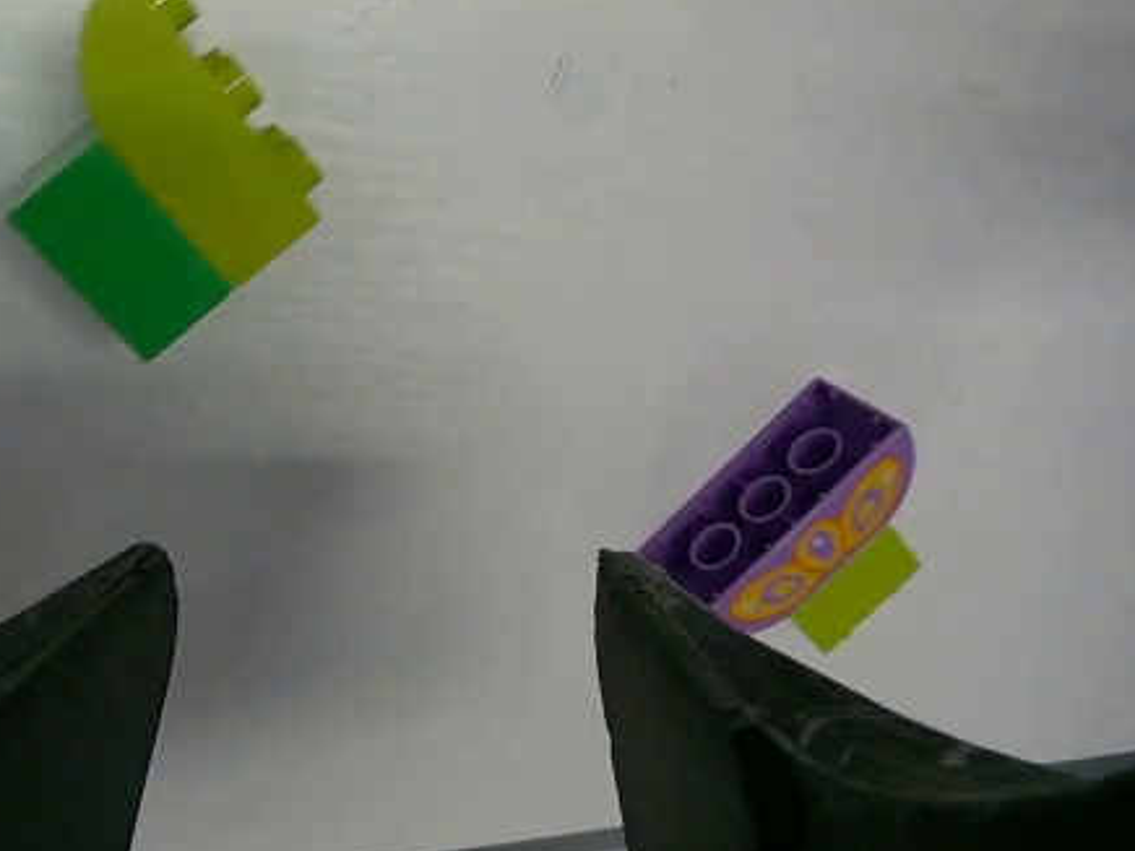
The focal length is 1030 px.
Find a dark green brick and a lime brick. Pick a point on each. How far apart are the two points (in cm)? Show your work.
Dark green brick: at (110, 240), depth ≈ 16.0 cm
Lime brick: at (886, 563), depth ≈ 23.9 cm
Offset across the image ≈ 16.9 cm
Depth offset = 23.9 - 16.0 = 7.9 cm
Straight-line distance = √(offset across the image² + depth offset²) = √(16.9² + 7.9²) = 18.7 cm
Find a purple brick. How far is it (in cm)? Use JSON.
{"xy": [792, 480], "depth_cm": 23.8}
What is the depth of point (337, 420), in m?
0.219
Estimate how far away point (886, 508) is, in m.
0.231
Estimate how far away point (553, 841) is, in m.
0.294
